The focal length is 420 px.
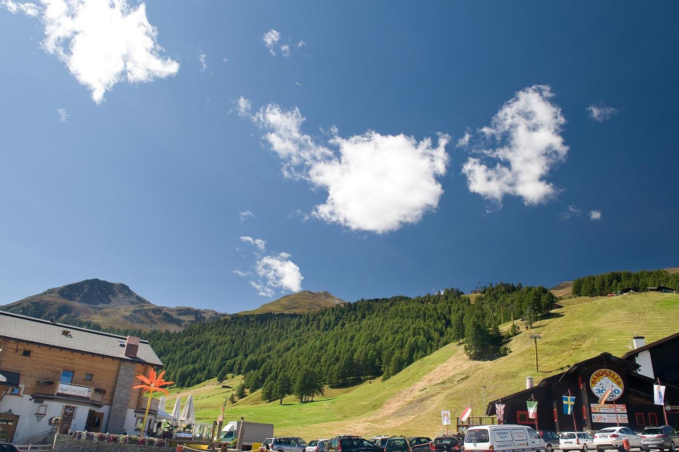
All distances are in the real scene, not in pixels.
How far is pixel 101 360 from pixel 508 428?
39024mm

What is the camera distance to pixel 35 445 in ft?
94.2

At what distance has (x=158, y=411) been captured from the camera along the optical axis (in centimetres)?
4680

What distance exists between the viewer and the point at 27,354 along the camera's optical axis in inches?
1522

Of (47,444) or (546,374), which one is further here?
(546,374)

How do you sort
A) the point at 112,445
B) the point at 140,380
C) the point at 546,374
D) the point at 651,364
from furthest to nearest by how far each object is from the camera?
the point at 546,374 → the point at 651,364 → the point at 140,380 → the point at 112,445

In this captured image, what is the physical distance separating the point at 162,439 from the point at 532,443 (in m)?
28.7

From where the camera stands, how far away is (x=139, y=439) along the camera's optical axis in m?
32.4

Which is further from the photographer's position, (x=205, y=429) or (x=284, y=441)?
(x=205, y=429)

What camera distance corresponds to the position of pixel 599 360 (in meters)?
48.2

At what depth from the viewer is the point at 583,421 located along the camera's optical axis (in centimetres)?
4771

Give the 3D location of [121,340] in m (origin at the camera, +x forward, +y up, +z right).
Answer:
(47.70, -13.17, -25.17)

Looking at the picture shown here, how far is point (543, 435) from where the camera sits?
3834cm

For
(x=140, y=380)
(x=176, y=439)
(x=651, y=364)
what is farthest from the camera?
(x=651, y=364)

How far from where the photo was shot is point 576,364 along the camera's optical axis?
157ft

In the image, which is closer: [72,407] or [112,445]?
[112,445]

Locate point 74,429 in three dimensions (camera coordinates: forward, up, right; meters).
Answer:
(37.71, -18.65, -24.25)

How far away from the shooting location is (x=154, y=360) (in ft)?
153

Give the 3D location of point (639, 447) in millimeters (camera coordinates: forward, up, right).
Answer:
(31150, -16116, 21900)

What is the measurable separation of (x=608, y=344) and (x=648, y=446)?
175 feet

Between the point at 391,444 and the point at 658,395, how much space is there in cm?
2827

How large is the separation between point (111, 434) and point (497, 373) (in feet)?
222

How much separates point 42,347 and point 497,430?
4089 centimetres
